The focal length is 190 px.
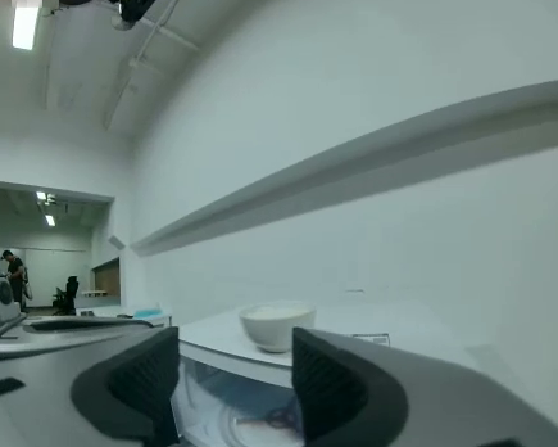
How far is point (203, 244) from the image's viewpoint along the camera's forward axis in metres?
1.158

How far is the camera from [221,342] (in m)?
0.233

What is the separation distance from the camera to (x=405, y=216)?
604mm

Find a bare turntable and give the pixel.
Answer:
(259,429)

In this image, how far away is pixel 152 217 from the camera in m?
1.367

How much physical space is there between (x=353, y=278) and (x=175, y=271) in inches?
50.13

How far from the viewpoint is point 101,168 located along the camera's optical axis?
5.376ft

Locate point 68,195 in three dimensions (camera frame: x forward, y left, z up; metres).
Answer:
(1.407, 2.349, 0.383)

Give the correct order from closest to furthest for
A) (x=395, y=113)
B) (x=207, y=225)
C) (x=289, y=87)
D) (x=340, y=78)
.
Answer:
1. (x=395, y=113)
2. (x=340, y=78)
3. (x=289, y=87)
4. (x=207, y=225)

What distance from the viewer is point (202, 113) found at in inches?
42.99

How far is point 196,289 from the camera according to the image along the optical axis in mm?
1161

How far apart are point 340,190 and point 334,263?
27.1 centimetres

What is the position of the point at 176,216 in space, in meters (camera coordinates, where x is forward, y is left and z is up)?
(1.124, 0.651, 0.054)

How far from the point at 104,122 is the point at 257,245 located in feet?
8.588

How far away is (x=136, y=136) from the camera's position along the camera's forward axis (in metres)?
1.930

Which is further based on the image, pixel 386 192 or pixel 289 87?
pixel 289 87

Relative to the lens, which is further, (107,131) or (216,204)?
(107,131)

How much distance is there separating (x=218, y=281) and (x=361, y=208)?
0.826m
